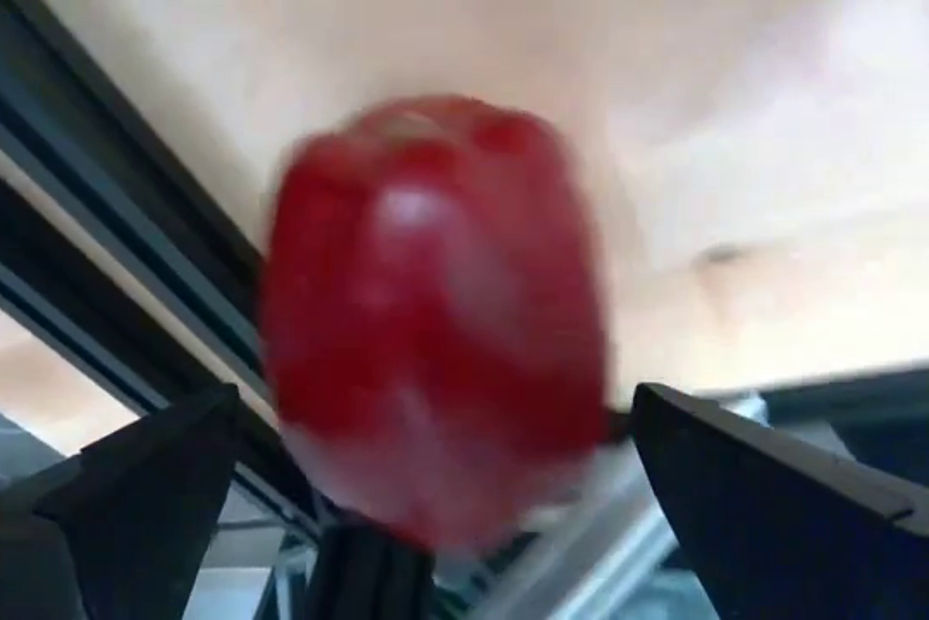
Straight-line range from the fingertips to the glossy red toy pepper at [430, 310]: 1.3 in.
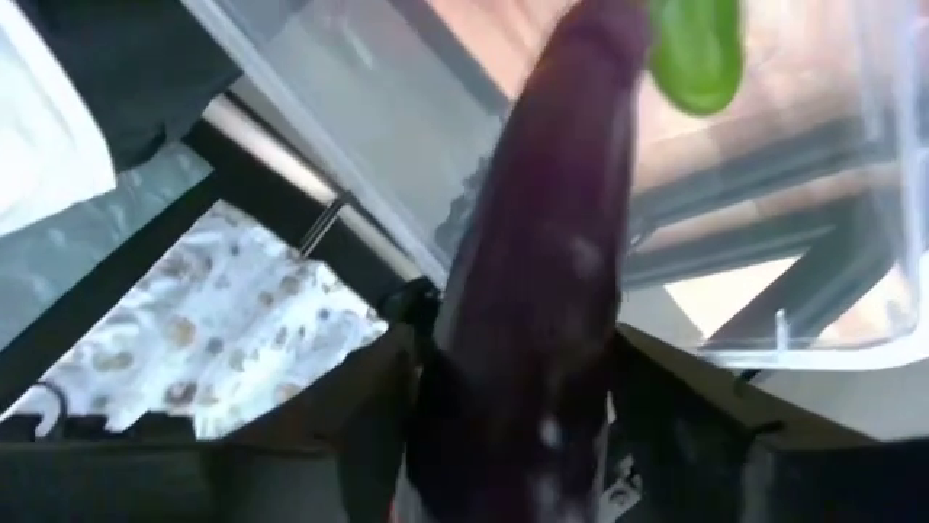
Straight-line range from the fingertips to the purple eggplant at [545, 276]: 1.2 in.
